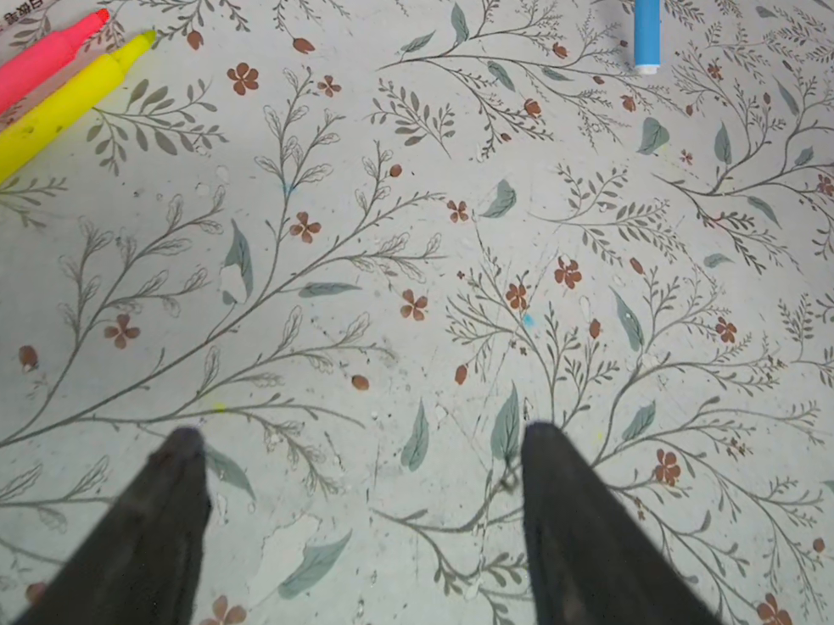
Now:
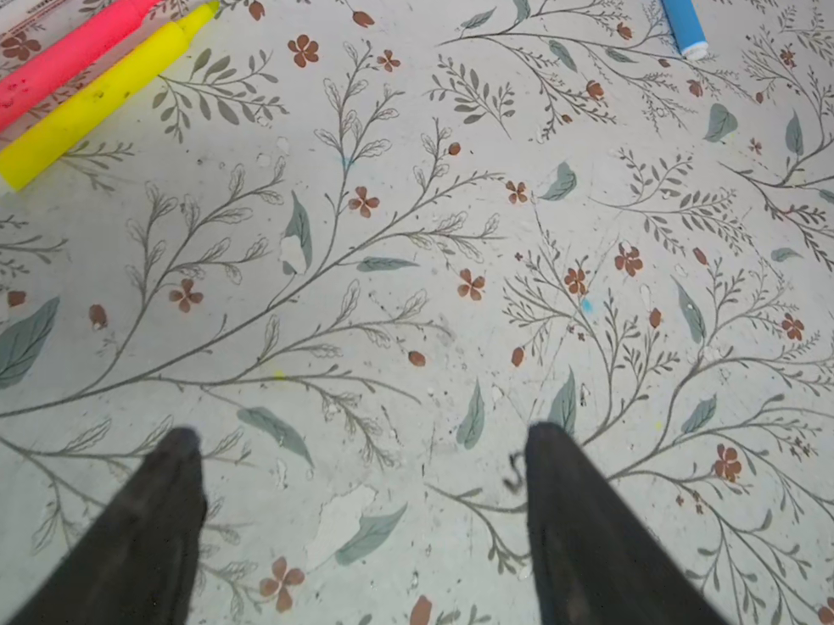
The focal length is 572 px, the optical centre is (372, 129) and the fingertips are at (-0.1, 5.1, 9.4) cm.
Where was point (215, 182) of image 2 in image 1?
[153, 214]
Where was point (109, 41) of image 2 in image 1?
[41, 75]
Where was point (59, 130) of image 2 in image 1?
out of view
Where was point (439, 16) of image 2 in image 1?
[379, 41]
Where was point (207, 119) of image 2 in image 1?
[144, 151]
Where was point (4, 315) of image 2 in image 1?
out of view
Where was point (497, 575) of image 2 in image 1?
[443, 597]
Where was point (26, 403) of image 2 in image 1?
out of view
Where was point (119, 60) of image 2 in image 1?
[51, 94]
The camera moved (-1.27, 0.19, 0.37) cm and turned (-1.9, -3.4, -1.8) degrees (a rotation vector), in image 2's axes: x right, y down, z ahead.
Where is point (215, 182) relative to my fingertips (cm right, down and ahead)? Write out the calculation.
Match in image 1: (153, 214)
Lens distortion: small
Corrected for the turn = (153, 214) rotated by (1.9, 3.4, 1.8) degrees = (190, 187)
Shift in x = 190 - 215 = -25 px
Pixels from centre = 190 - 372 = -182 px
Depth = (focal length * move right - pixels from centre * move ahead) / shift = (572 * (-1.27) - (-182) * 0.37) / (-25) = (-726.44 - (-67.34)) / (-25) = -659.1 / (-25) = 26.4 cm
Right of the camera: about -7.2 cm
Down from the camera: about 2.3 cm
From the fingertips = (right, down, depth) - fingertips = (-7.2, 2.3, 26.4) - (-0.1, 5.1, 9.4) = (-7.1, -2.8, 17.0) cm
Between the fingers? no
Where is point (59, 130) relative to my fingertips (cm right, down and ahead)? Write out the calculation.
Match in image 1: out of view, so can't triangulate
Depth: about 23.3 cm
Right of the camera = (x - centre x) * depth / focal length = (59 - 372) * 23.3 / 572 = -12.7 cm
Down from the camera = (y - centre y) * depth / focal length = (130 - 129) * 23.3 / 572 = 0.0 cm
From the fingertips = (right, down, depth) - fingertips = (-12.7, 0.0, 23.3) - (-0.1, 5.1, 9.4) = (-12.6, -5.1, 13.9) cm
Between the fingers? no
